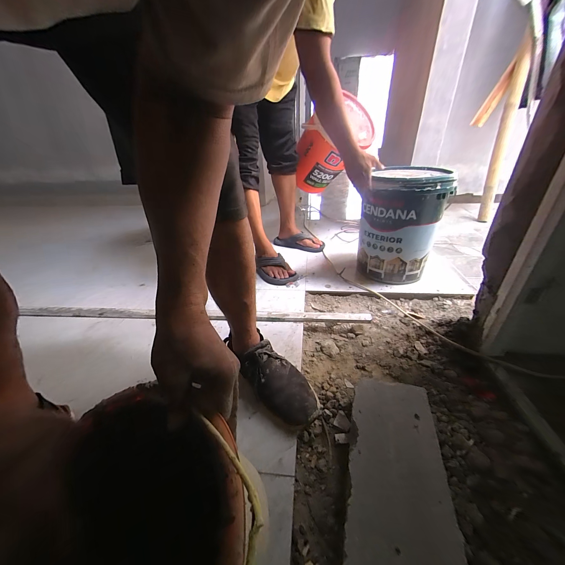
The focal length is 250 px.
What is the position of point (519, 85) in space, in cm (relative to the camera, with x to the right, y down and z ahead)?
(120.2, -99.7, 126.1)

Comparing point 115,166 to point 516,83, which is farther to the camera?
point 115,166

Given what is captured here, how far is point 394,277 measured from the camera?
0.952 meters

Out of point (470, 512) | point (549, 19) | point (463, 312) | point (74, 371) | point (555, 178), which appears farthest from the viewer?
point (549, 19)

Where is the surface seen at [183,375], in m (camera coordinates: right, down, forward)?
(-0.096, 0.090, 0.241)

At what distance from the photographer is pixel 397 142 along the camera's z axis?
4.486 ft

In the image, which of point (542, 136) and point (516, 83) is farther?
point (516, 83)

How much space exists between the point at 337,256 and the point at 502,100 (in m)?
1.233

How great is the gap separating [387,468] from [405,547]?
0.307 feet

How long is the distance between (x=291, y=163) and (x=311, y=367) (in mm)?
929

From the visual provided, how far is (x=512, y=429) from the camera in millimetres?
526

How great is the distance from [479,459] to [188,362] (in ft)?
1.979

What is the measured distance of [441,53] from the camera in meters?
1.003

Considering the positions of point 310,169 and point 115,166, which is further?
point 115,166

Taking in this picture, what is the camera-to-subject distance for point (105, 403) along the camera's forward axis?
1.100 feet

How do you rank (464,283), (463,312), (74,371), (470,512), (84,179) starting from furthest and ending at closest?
(84,179) → (464,283) → (463,312) → (74,371) → (470,512)

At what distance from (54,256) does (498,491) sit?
7.766 ft

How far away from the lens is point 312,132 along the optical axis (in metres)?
1.121

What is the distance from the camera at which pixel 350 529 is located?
35.4 centimetres

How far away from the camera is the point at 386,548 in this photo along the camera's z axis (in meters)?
0.336

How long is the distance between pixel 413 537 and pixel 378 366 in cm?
37.6

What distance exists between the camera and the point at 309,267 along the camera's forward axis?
1125 mm

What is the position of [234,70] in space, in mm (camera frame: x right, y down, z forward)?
(-40, -178, 208)
